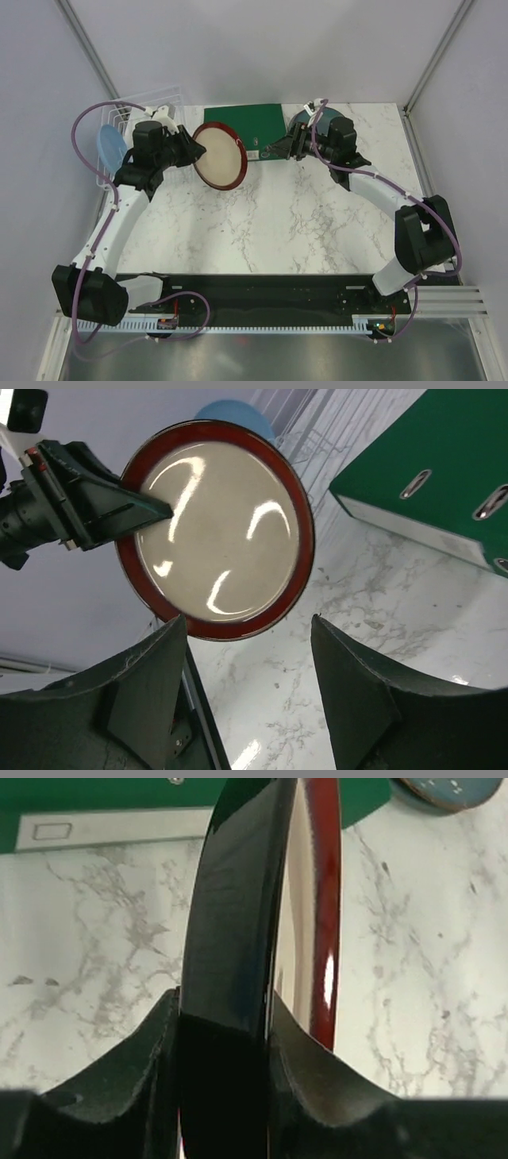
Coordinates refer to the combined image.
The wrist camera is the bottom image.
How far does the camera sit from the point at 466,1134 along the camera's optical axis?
34 mm

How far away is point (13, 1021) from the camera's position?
34.5 centimetres

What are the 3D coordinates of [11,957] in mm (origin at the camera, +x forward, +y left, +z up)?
(347, 167, 8)

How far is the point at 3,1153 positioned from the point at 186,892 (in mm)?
393

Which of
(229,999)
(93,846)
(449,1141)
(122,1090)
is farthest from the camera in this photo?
(93,846)

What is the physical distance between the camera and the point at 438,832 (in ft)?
1.86

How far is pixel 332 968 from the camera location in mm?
265

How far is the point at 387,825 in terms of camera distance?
532 mm

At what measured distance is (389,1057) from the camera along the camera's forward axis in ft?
1.65

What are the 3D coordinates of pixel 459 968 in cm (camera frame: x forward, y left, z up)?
(56.3, -21.8, 0.1)

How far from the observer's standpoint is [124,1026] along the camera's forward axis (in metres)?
0.38

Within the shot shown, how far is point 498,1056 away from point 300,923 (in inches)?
17.04

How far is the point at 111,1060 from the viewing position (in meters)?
0.09

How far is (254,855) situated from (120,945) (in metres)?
0.30

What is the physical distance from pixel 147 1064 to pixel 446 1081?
50.4 centimetres

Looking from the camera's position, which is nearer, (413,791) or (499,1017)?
(413,791)

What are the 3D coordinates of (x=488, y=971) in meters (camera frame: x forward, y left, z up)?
(0.584, -0.258, -0.003)

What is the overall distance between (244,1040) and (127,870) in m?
0.32

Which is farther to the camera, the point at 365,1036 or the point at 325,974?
the point at 365,1036

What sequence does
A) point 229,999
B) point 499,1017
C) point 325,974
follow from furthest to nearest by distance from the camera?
point 499,1017 > point 325,974 > point 229,999

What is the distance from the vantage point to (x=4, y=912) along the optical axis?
0.35 meters

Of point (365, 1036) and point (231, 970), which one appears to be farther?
point (365, 1036)

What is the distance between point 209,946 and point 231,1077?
35 mm
